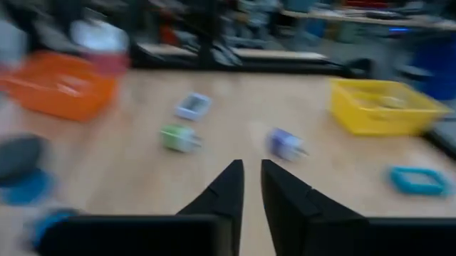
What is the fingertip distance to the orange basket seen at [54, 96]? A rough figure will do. 35 centimeters
